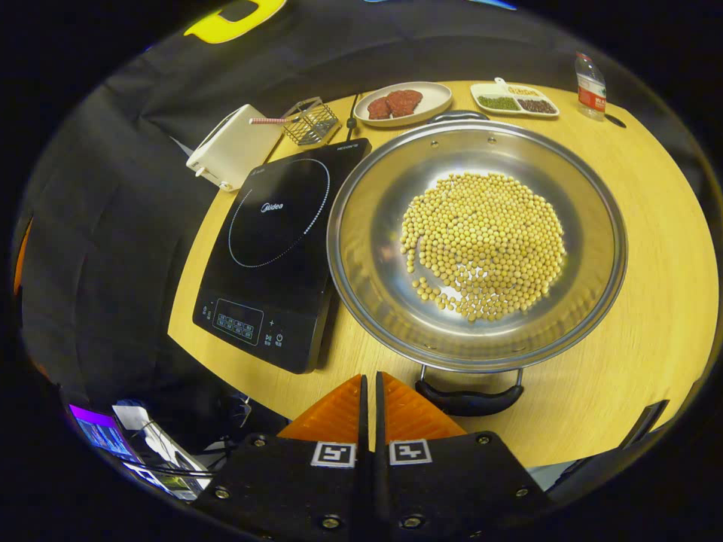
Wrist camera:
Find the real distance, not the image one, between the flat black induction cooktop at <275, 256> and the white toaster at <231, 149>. Looks like 0.333 m.
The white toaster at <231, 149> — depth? I'd say 0.398 m.
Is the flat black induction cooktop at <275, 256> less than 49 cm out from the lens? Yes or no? Yes
